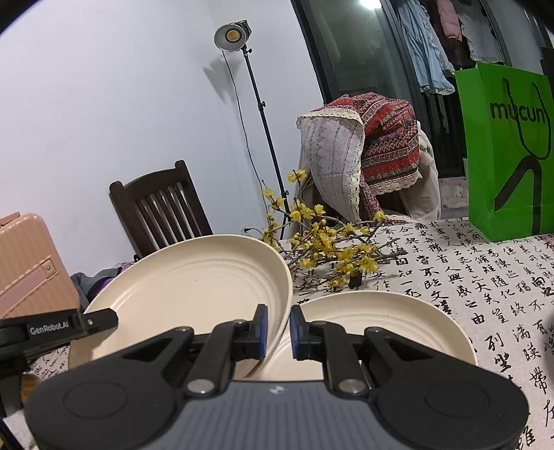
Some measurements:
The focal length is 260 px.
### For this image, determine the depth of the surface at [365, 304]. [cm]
25.2

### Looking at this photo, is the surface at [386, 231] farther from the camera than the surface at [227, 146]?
nope

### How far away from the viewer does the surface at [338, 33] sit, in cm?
132.6

